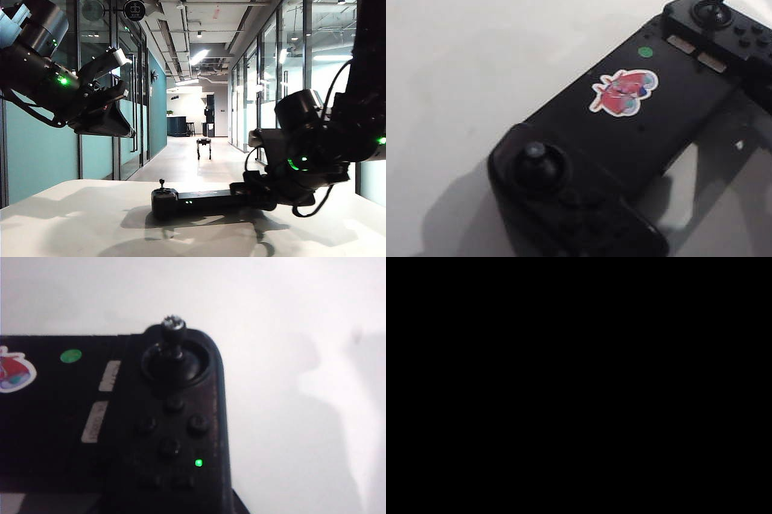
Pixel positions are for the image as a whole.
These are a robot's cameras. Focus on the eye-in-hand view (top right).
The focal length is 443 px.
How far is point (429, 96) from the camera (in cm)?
28.4
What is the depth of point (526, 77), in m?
0.307
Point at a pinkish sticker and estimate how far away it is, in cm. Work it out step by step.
Position in the image: (625, 91)
Edge pixels: (596, 93), (652, 93)
Size in the image = 652 - 596 = 56 px
Physical size ≈ 3.7 cm
Depth = focal length * physical size / size in the image = 443 * 3.7 / 56 = 29.3 cm
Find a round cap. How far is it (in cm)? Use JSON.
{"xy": [538, 161], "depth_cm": 22.4}
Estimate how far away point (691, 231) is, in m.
0.270
